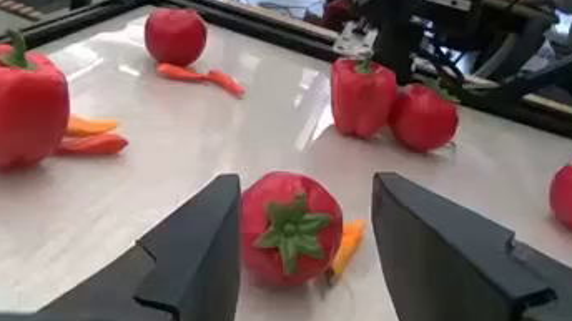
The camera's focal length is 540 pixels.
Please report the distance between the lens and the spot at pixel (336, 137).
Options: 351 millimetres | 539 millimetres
539 millimetres

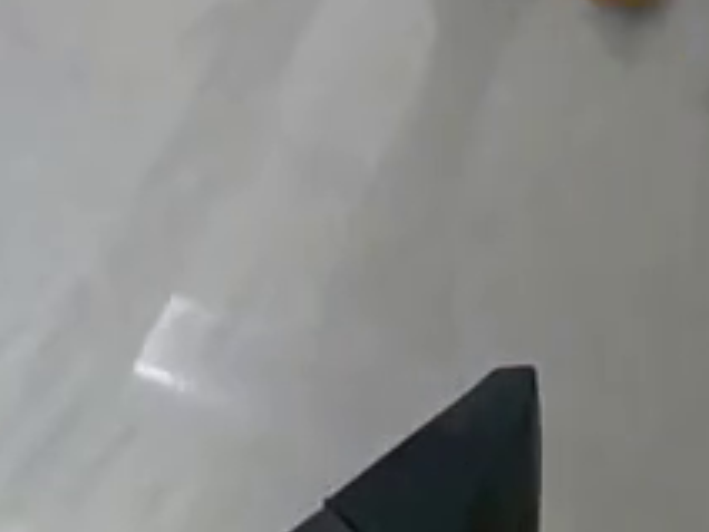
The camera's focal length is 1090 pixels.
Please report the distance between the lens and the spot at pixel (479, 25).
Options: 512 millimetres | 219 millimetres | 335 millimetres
512 millimetres

